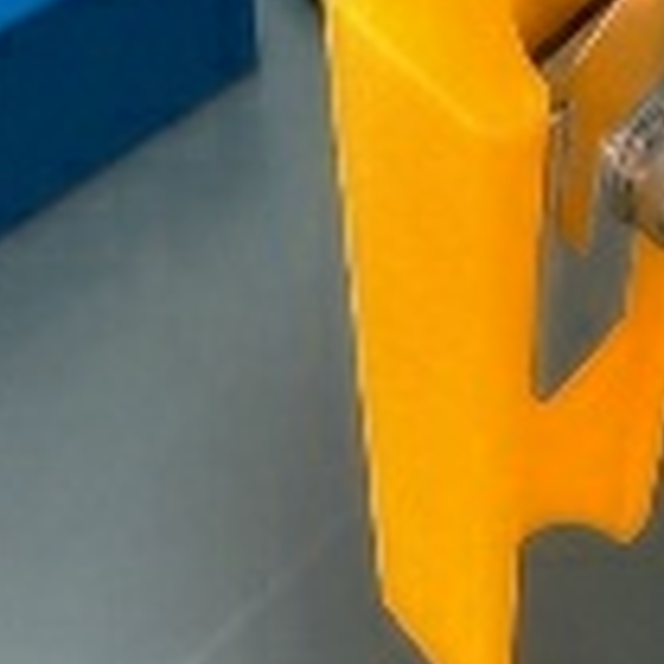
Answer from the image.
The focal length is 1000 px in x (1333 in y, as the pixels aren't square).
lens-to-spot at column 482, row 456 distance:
143 mm.
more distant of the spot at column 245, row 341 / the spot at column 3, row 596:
The spot at column 245, row 341.
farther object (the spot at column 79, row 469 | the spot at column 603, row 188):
The spot at column 79, row 469.
